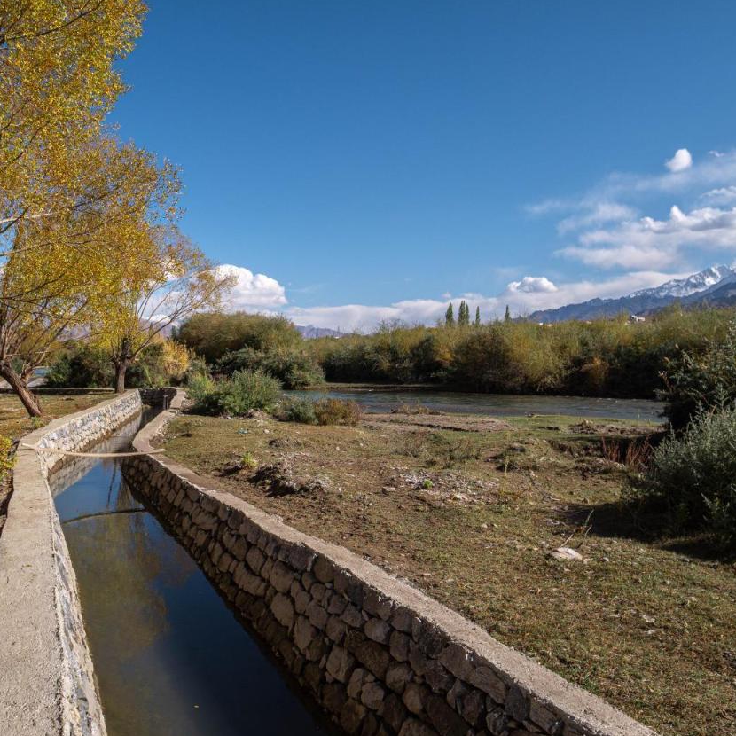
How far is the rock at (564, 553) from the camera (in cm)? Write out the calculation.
Edges: (548, 553), (583, 556)
Real size ≈ 30.3 cm
Size in the image = √((583 - 548)² + (556 - 553)²) = 35 px
Focal length ≈ 600 px
Distance from the camera = focal length · real size / size in the image = 600 · 30.3 / 35 = 519.4 cm
